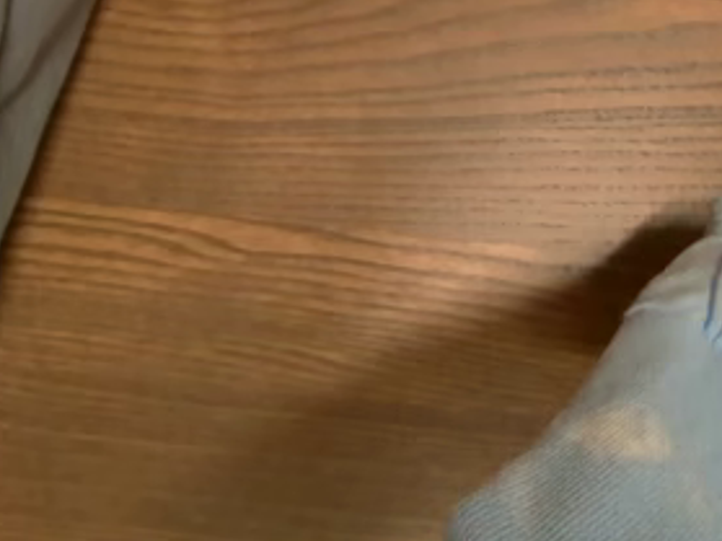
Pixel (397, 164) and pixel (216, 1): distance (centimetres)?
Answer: 10.1
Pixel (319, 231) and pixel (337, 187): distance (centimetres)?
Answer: 2.0
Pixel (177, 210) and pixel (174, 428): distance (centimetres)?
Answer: 9.3
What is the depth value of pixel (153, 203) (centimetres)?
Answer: 37.6
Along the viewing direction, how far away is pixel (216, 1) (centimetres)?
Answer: 37.7
